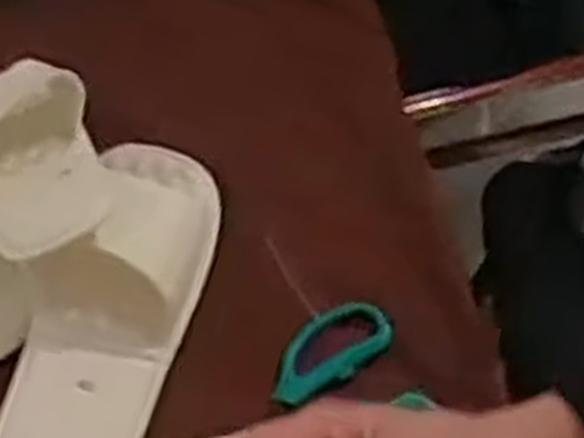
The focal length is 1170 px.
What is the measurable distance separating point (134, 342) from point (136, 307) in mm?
23

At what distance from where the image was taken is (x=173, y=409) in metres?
0.702

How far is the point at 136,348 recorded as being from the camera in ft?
2.351

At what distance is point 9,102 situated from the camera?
79.5cm

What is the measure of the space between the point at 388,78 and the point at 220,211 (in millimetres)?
187

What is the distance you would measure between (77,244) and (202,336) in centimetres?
10.0

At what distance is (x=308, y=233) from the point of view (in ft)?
2.509

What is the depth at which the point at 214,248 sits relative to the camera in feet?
2.436

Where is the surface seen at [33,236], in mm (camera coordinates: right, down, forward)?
(-152, 10, 687)

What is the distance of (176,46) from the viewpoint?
2.846 feet

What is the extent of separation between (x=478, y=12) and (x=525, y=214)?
236 mm

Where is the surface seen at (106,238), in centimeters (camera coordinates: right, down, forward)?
(-11.0, 1.1, 69.7)

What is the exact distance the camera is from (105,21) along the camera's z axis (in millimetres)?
872

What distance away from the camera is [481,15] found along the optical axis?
1.267 meters

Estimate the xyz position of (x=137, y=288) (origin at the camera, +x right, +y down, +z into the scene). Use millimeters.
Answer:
(-93, 42, 708)

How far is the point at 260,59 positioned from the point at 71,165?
0.632ft

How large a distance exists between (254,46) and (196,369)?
260 millimetres

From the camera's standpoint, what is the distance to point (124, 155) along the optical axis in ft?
2.585
